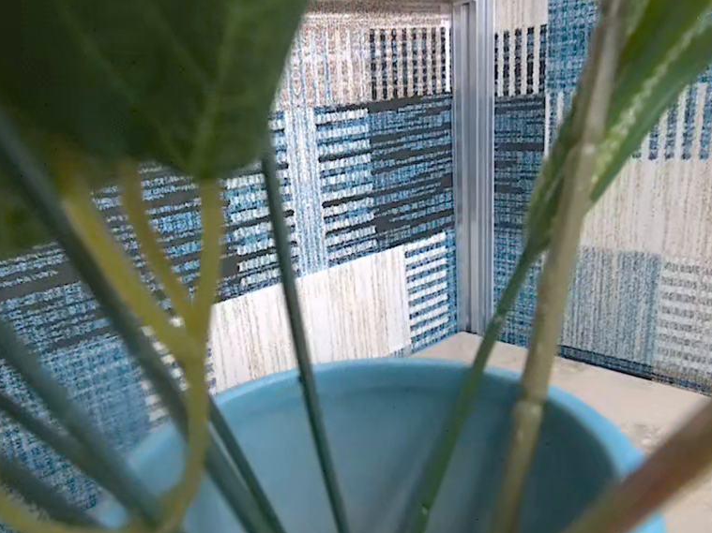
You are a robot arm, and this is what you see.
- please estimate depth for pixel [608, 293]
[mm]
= 676
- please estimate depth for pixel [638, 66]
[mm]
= 109
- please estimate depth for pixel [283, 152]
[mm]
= 597
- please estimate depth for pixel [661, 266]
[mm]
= 629
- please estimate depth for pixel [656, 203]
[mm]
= 623
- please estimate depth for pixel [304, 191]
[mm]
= 617
